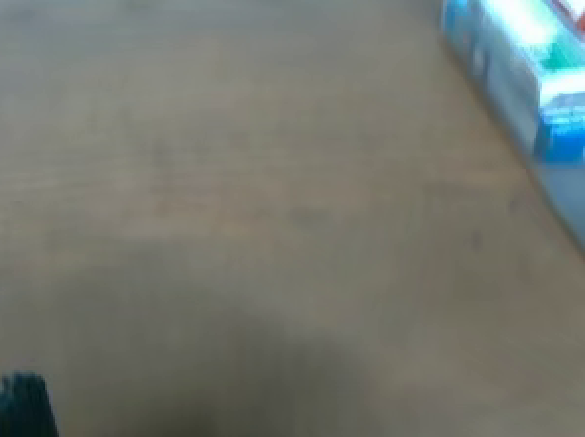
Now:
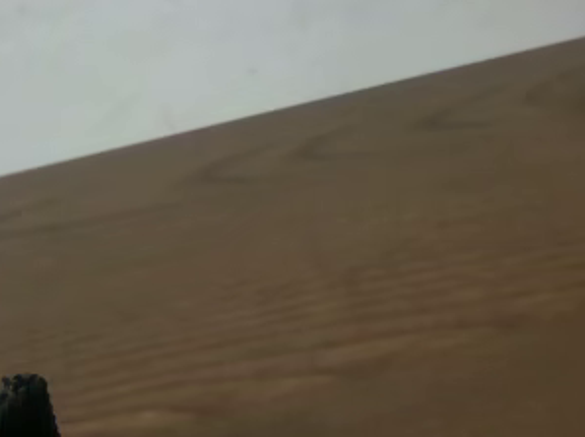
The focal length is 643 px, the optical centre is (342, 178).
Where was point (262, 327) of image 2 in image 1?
[61, 191]
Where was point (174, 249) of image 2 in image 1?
out of view
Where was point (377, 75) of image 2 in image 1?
out of view
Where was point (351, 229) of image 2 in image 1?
[169, 98]
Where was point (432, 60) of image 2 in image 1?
out of view
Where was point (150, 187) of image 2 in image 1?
out of view
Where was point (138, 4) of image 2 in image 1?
out of view
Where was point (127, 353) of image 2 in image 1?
out of view
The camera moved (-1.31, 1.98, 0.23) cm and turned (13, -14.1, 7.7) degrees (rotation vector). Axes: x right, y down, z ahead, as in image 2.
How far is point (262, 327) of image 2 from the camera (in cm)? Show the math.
Match in image 1: (61, 191)
Lens distortion: small
With the camera's turn undone = (61, 191) rotated by (-13, 14.1, -7.7) degrees = (242, 360)
Disparity in y = 360 − 327 = 33 px
Pixels from centre = 360 − 178 = 182 px
Depth = (focal length × move down − pixels from centre × move ahead) ÷ disparity = (643 × 1.98 − 182 × 0.23) ÷ 33 = (1273.14 − 41.86) ÷ 33 = 1231.28 ÷ 33 = 37.3 cm
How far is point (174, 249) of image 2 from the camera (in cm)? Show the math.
Match in image 1: out of view, so can't triangulate
Depth by eye ≈ 45.1 cm
